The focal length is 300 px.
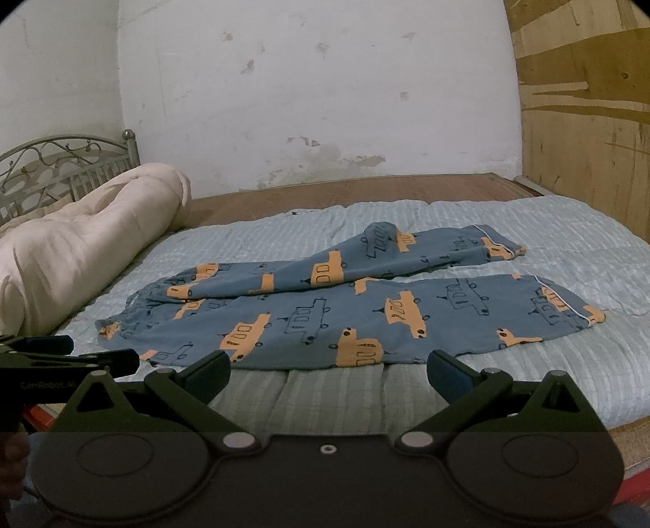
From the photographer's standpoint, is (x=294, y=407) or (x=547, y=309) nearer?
(x=294, y=407)

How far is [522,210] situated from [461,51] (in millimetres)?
1114

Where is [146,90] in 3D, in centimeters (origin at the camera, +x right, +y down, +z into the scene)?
(-117.9, -122.4, 141.6)

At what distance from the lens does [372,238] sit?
47.6 centimetres

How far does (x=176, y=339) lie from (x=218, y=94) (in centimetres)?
160.1

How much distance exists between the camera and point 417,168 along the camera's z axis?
56.61 inches

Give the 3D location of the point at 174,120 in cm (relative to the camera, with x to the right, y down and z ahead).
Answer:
(-94.6, -97.7, 150.6)

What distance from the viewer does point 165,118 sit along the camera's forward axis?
1.507 metres

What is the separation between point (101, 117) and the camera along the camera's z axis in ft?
4.276

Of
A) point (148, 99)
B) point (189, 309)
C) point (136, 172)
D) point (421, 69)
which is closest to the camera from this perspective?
point (189, 309)

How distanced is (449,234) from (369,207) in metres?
0.257

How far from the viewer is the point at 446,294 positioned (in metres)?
0.363

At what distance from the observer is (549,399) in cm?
6.6

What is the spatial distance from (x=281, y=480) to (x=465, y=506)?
3.1cm

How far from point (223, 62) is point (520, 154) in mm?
1692

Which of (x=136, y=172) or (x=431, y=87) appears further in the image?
(x=431, y=87)

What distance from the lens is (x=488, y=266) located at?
414 millimetres

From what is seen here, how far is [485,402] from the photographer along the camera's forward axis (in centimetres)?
6.8

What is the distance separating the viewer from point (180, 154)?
63.44 inches

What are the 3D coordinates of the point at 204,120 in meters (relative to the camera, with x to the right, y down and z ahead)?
(-0.721, -0.924, 1.486)

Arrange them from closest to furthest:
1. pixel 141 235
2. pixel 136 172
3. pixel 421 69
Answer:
1. pixel 141 235
2. pixel 136 172
3. pixel 421 69

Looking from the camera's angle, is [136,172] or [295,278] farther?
[136,172]

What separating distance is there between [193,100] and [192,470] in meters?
1.926
